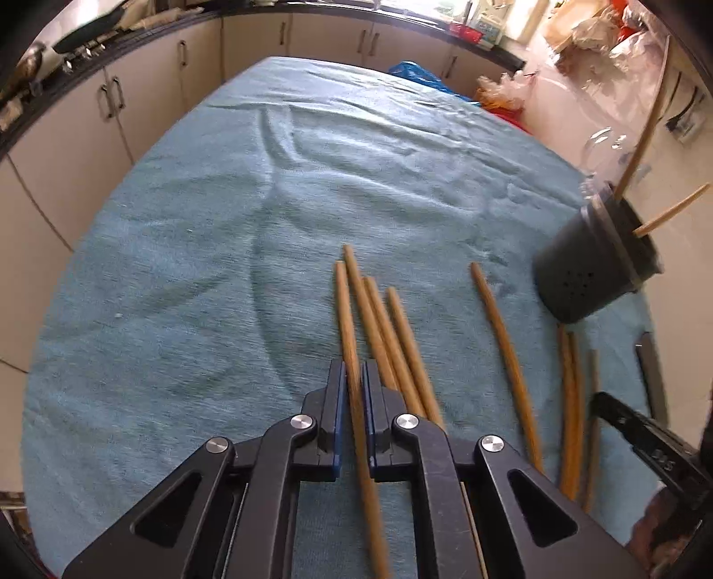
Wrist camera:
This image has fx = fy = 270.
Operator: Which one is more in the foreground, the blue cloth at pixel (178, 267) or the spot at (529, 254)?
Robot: The blue cloth at pixel (178, 267)
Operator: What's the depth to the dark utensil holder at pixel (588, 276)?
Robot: ~14.2 centimetres
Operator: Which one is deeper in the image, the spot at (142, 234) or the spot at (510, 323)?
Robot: The spot at (510, 323)
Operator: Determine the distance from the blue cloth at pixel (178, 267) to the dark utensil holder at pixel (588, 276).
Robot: ~26.7 centimetres
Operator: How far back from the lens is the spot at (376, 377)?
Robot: ~10.6 centimetres
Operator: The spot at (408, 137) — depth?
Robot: ~24.1 centimetres
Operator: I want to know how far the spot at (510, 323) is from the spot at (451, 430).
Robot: ~8.7 centimetres
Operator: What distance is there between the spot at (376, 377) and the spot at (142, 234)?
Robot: ~16.7 centimetres
